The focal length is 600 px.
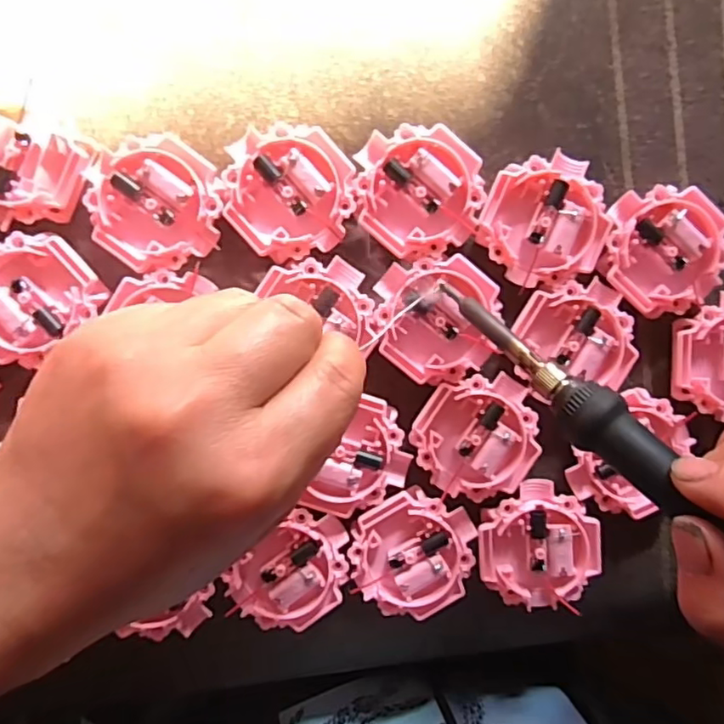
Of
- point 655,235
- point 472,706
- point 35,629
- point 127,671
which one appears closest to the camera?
point 35,629

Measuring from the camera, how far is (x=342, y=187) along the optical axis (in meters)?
0.246

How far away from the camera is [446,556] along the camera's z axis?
0.838 feet

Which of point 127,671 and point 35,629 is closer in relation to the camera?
point 35,629

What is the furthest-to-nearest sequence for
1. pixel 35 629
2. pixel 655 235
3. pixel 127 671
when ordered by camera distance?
pixel 127 671 → pixel 655 235 → pixel 35 629

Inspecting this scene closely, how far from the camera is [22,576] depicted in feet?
0.550

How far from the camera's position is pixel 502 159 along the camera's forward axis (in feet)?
0.837

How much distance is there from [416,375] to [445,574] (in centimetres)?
8.7

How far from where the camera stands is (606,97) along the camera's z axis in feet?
0.831

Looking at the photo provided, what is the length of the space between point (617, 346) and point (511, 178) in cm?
8.4

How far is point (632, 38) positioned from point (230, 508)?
25.1 cm

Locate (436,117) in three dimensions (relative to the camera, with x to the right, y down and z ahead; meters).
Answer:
(0.033, -0.105, 0.256)

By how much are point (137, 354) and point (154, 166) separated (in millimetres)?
117

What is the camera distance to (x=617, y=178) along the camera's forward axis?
25.6 centimetres

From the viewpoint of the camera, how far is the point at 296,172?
0.801 ft

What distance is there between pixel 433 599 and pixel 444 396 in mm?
88

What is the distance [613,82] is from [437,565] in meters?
0.222

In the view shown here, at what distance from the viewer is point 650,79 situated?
0.827ft

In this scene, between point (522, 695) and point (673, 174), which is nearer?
point (673, 174)

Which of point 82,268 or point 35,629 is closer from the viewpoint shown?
point 35,629

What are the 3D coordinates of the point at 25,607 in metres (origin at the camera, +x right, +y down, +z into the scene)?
(-0.089, 0.066, 0.168)

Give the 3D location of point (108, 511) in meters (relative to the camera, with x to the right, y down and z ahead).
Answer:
(-0.063, 0.038, 0.157)

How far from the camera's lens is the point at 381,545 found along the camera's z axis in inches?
10.40
